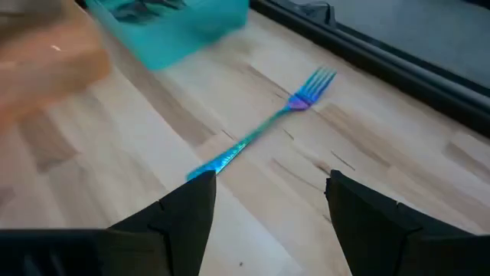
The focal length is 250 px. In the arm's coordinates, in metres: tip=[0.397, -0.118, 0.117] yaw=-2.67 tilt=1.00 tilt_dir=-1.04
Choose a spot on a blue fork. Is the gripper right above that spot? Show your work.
Blue fork: at (302, 100)
Where the gripper would land: (272, 247)
Offset right in the image ≈ 0.041 m
Offset up in the image ≈ 0.156 m
Image right, in the arm's axes = (cos(yaw), sin(yaw)) = (cos(-2.67), sin(-2.67)) = (-0.891, -0.454)
Image up, in the arm's axes = (-sin(yaw), cos(yaw)) = (0.454, -0.891)
Move = offset right × image right + offset up × image up = 0.041 × (-0.891, -0.454) + 0.156 × (0.454, -0.891) = (0.034, -0.158) m
New position = tip + move = (0.397, -0.118) + (0.034, -0.158) = (0.431, -0.276) m
Length of the move = √(0.034² + (-0.158)²) = 0.162 m
Lined up (within 0.02 m)? 0.162 ≥ 0.02, so no
